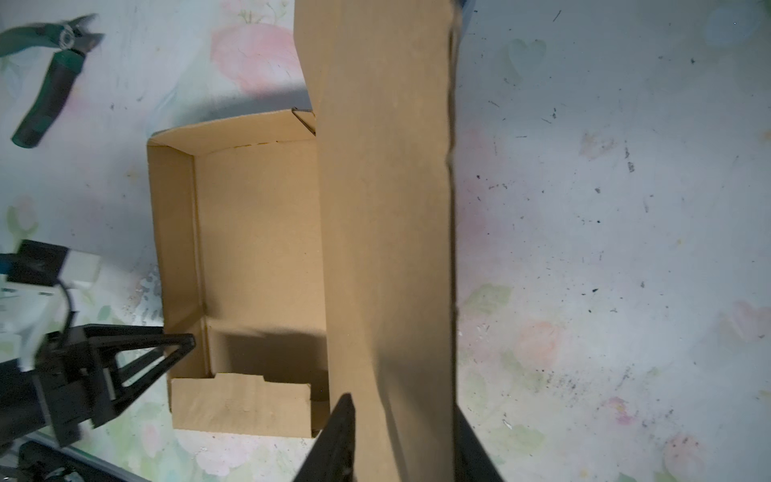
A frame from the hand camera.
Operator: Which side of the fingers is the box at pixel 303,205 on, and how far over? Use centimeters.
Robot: I'd say 9 cm to the left.
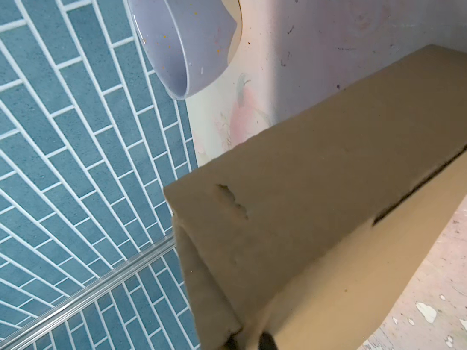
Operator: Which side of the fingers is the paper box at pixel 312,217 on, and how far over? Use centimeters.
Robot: I'd say 2 cm to the right.
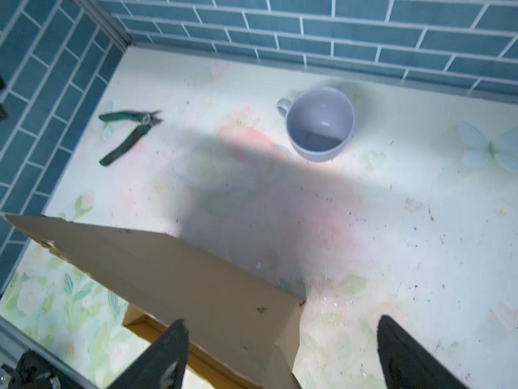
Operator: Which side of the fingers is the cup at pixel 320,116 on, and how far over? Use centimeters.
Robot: I'd say 8 cm to the right.
